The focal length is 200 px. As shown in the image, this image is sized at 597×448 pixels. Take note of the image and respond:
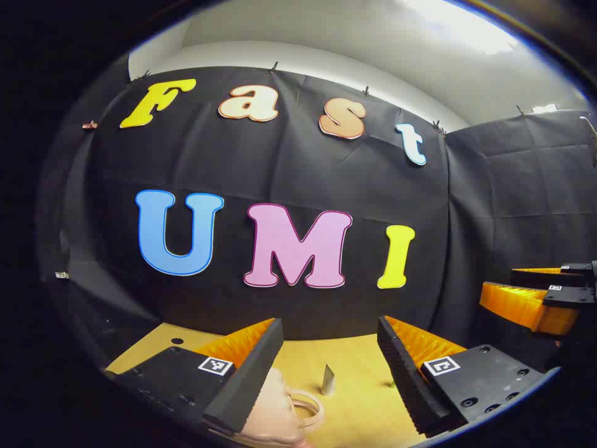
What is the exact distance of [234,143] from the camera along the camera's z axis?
652 millimetres

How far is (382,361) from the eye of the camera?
1.761 feet

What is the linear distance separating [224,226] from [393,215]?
25.58 inches

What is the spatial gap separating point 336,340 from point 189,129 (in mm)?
1149

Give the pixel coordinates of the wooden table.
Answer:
(356, 398)

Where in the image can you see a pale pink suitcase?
(269, 414)

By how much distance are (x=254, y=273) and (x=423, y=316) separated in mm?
832

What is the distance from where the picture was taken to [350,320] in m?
0.71

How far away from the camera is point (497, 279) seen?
0.48 m

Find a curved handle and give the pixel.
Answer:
(310,404)

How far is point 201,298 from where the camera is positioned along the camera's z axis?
62.0 cm

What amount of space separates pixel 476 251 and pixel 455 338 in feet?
1.69

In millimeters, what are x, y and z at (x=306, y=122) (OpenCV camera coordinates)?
(18, -472, 719)

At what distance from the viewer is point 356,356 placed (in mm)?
588

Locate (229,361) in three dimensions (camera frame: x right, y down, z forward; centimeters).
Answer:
(-3.8, 7.6, 7.2)

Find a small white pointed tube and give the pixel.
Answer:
(328, 379)

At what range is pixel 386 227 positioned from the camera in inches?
29.02

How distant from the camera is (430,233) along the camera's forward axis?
0.78 metres
